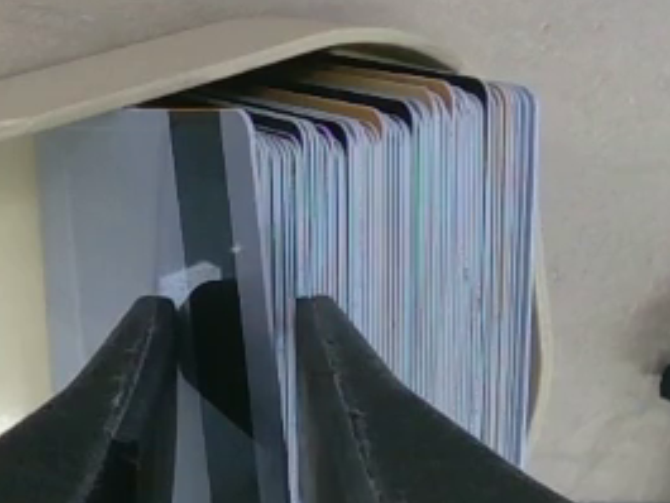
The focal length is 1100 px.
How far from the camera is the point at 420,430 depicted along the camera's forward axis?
0.319 feet

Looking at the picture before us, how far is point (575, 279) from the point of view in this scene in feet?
0.859

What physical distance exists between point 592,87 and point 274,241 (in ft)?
0.432

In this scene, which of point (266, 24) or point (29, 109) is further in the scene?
point (266, 24)

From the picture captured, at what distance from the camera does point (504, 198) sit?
16.1 centimetres

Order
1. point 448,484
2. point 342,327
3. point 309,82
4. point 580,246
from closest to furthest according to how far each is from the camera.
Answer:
point 448,484 → point 342,327 → point 309,82 → point 580,246

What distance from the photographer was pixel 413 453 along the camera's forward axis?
0.092 metres

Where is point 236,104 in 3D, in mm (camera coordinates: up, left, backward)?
(21, 14, -155)

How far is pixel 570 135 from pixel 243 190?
12.9 cm

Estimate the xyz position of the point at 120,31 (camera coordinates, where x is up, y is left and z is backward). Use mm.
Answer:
(39, 39, -192)

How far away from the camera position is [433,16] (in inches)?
8.82

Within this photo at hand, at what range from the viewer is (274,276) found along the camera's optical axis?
142mm

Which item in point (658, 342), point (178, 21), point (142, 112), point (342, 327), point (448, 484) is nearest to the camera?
point (448, 484)

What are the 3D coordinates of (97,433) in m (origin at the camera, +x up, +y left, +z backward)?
(-0.016, 0.021, -0.095)

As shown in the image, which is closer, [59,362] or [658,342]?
[59,362]

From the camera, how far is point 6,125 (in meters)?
0.151

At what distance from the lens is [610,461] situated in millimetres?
284

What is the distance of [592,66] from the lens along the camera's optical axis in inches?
9.78

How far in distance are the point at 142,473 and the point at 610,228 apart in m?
0.186

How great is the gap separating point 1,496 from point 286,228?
6.8 cm

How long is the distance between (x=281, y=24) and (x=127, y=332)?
0.259 ft

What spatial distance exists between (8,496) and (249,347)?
0.210 ft

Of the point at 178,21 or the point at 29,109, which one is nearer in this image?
the point at 29,109
